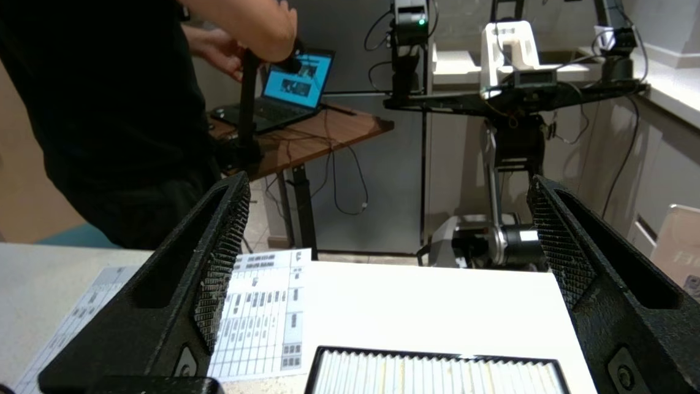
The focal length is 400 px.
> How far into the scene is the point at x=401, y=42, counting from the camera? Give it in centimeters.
Approximately 101.4 centimeters.
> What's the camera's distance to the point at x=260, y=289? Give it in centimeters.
Approximately 50.8 centimeters.
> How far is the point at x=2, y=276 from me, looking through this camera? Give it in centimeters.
Approximately 57.7 centimeters.
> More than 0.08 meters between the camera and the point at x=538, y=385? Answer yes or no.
Yes.
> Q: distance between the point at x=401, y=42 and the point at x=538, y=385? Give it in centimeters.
Approximately 95.2 centimeters.
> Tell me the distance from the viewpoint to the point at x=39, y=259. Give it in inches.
Approximately 24.0 inches.
